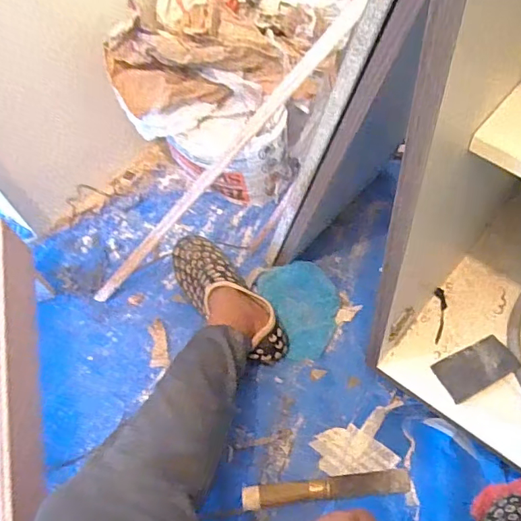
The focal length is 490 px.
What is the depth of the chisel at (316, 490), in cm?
73.8
